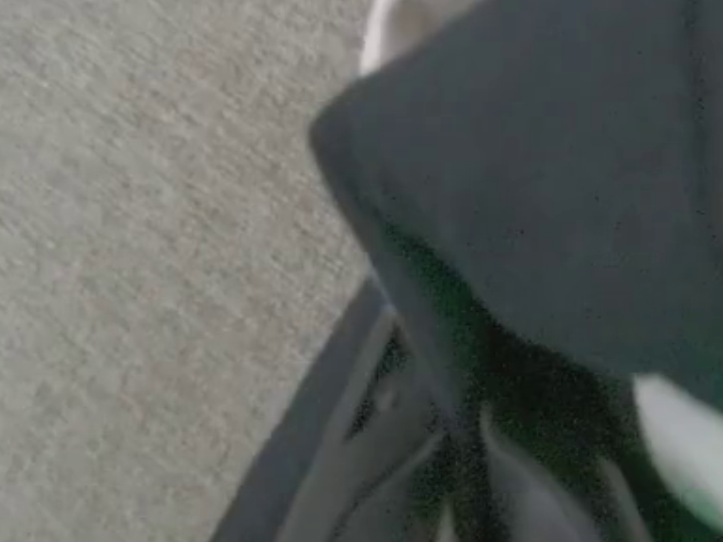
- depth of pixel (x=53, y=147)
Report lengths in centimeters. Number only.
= 15.1
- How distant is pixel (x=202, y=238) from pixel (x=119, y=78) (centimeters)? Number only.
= 2.9
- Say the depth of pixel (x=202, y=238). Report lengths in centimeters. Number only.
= 14.0
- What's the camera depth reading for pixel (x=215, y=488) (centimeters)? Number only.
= 14.0
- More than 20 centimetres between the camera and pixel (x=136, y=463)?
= No
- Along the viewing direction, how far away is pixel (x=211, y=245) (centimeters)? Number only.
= 14.0
